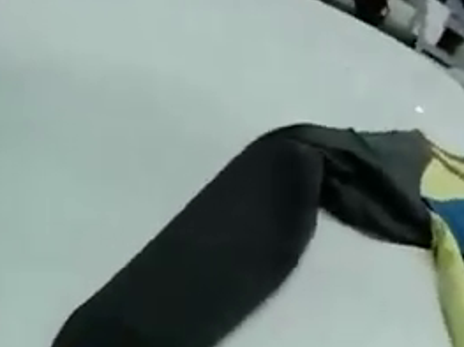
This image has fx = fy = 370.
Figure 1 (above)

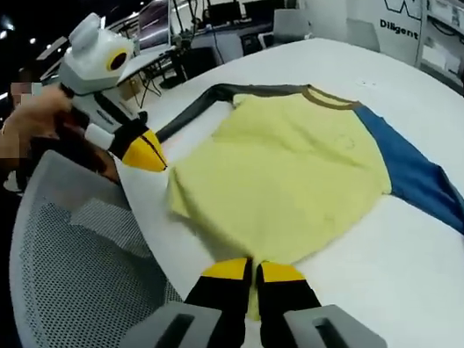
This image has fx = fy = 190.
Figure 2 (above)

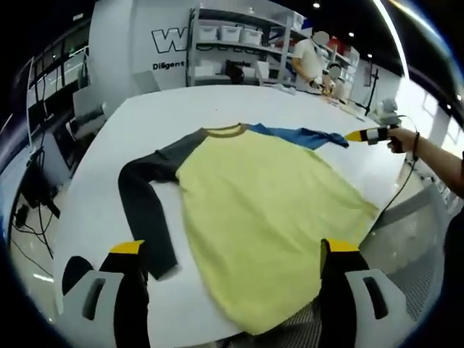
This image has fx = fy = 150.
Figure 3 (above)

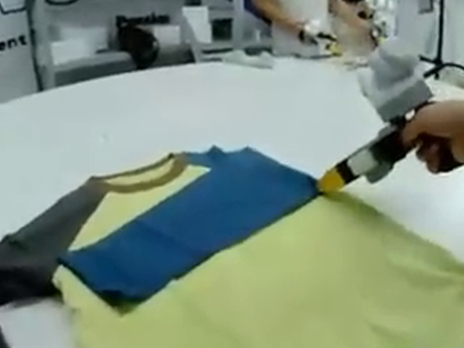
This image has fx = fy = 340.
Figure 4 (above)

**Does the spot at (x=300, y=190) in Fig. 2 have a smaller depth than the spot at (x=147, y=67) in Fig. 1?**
yes

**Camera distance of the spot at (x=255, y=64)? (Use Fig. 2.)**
553 mm

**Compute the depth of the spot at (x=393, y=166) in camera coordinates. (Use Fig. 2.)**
195 mm

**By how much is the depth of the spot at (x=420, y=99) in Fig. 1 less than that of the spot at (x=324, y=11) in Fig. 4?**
1017 mm

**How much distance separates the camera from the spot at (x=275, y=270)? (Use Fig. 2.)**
91 mm

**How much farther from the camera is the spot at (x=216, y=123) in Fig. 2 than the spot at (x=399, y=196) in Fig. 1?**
76 mm

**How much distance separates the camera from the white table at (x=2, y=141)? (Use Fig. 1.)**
186 mm

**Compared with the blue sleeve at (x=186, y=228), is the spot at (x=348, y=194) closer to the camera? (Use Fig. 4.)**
no

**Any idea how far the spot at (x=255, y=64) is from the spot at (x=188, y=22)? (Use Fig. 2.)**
5560 mm

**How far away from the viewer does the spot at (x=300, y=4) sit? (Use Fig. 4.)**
1563 mm

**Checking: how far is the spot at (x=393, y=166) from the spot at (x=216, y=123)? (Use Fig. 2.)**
320 mm

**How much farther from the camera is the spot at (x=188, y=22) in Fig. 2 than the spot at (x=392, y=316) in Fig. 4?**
3768 mm

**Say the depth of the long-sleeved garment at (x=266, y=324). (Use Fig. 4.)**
236 mm

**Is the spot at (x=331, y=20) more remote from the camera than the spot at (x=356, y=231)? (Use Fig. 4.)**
yes

